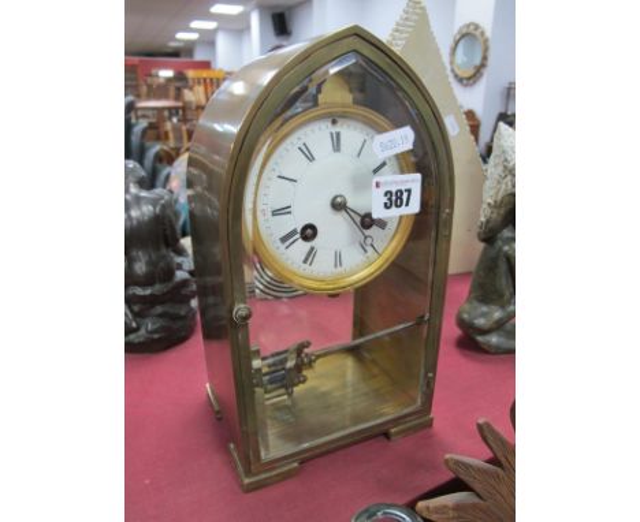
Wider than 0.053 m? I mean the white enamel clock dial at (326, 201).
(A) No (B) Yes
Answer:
B
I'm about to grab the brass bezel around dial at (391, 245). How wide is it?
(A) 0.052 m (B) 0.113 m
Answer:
B
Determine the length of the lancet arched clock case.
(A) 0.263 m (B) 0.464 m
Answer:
A
